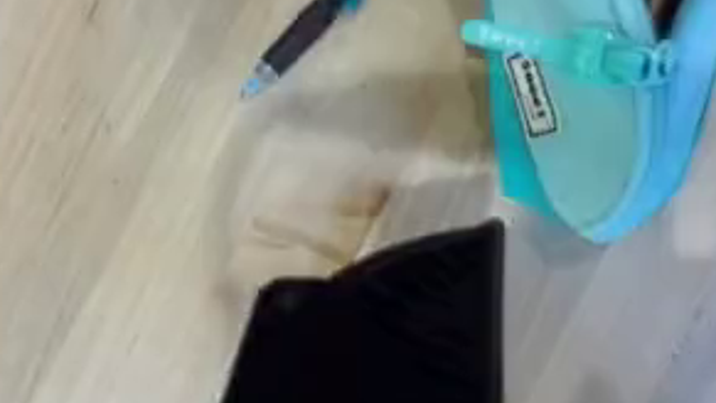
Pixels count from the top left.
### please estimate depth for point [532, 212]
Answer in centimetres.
I'd estimate 37.3 cm.

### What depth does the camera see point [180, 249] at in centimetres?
39.4 cm, roughly.

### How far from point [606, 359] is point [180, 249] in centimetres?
Around 18.5 cm, point to point.

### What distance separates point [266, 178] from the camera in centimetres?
Point [266, 178] sits about 38.8 cm away.

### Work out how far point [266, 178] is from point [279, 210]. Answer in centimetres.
~1.4 cm

